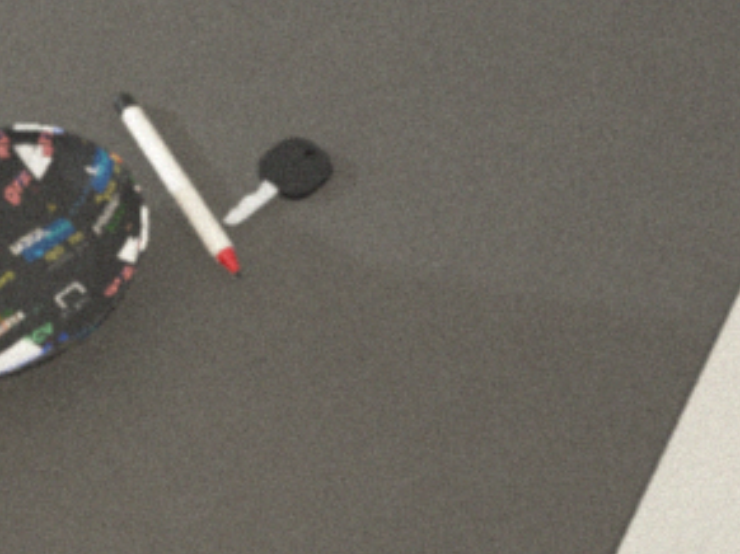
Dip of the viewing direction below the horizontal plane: 56 degrees
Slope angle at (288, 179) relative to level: 2 degrees
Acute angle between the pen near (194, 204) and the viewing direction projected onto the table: 34 degrees
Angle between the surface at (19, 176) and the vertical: 49 degrees
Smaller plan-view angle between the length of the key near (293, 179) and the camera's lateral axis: 48 degrees
